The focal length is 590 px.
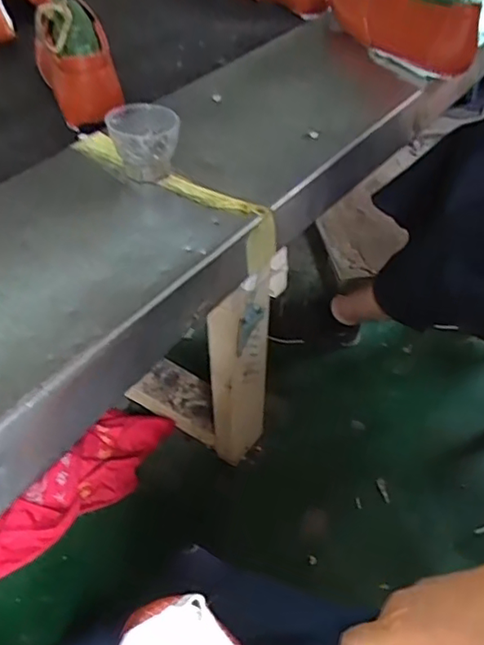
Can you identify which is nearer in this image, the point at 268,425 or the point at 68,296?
the point at 68,296

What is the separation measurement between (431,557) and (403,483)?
6.00 inches

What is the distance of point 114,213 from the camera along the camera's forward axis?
54.5 centimetres

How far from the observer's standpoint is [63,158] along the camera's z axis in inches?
23.95

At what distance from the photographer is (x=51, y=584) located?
3.173 ft

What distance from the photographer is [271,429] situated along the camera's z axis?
1178 millimetres

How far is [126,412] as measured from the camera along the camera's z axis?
4.027ft

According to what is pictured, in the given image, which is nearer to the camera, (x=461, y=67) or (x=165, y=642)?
(x=165, y=642)

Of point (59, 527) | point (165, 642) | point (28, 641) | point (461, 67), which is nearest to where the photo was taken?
point (165, 642)

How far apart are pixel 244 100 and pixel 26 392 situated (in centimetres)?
46.3

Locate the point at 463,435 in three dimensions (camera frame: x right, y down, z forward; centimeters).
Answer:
(47.3, 24.3, 121.8)

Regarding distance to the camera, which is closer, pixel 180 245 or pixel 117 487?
pixel 180 245

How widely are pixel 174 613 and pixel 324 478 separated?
2.546 ft

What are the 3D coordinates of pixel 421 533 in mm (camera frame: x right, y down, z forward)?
(337, 397, 1053)

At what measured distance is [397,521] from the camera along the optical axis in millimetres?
1069

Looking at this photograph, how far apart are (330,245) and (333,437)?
49.9cm

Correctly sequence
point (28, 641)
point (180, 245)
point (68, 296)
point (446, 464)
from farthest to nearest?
point (446, 464) > point (28, 641) > point (180, 245) > point (68, 296)

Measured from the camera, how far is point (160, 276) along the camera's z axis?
483mm

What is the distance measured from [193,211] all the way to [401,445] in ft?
2.722

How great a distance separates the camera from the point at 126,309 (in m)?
0.449

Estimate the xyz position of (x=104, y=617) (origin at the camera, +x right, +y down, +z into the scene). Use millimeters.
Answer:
(-217, 467, 892)

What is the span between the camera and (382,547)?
104.7 cm

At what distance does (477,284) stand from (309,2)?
53.3 centimetres
